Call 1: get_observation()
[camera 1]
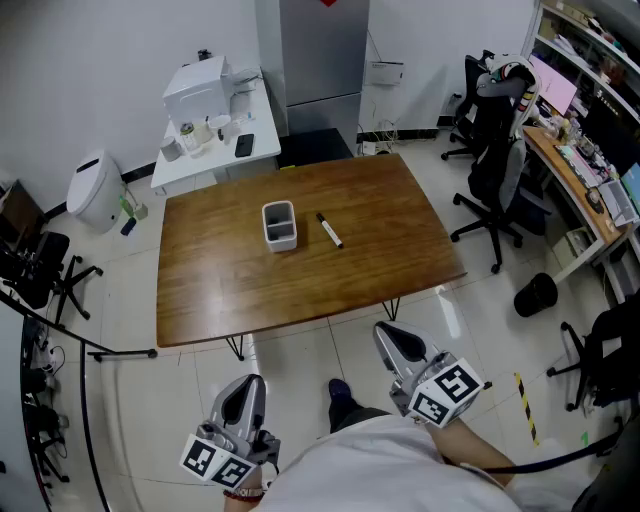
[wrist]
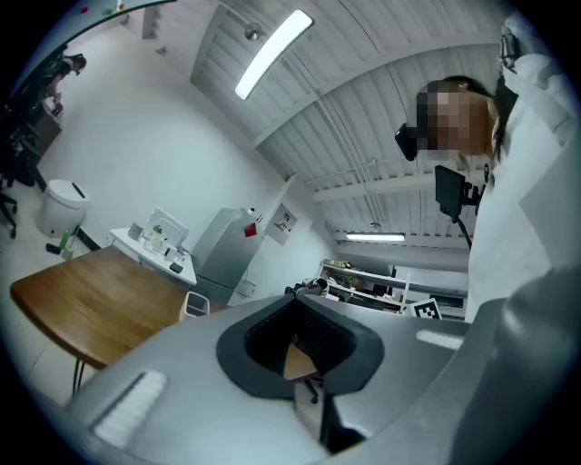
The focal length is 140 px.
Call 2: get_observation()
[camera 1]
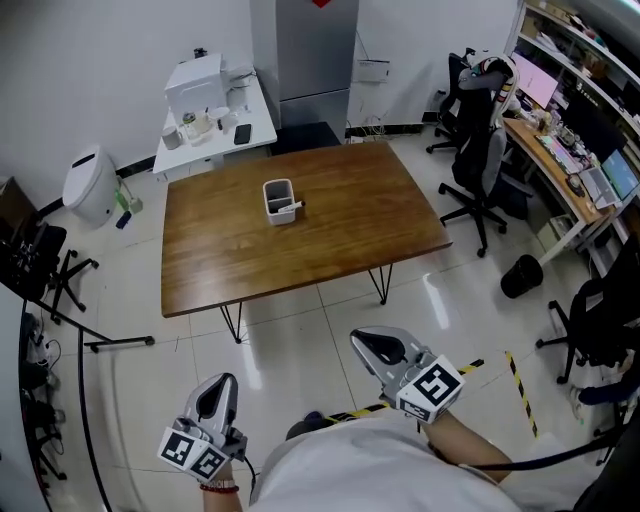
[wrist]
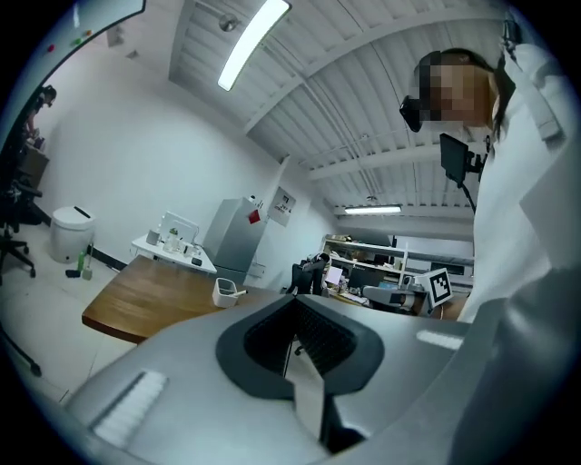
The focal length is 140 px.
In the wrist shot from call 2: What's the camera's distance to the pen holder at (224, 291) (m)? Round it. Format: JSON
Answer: {"answer_m": 0.6}
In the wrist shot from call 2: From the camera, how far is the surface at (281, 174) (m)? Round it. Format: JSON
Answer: {"answer_m": 2.5}
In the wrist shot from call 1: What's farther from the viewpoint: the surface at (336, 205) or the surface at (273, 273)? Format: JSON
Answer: {"answer": "surface at (336, 205)"}
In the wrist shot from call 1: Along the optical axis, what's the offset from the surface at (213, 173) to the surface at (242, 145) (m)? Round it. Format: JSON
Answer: {"answer_m": 0.3}
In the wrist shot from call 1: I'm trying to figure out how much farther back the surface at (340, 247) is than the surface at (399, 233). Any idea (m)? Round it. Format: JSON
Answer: {"answer_m": 2.0}
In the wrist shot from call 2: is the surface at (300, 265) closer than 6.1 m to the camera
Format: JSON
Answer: {"answer": true}
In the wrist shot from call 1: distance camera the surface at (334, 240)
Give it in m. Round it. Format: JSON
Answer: {"answer_m": 4.0}
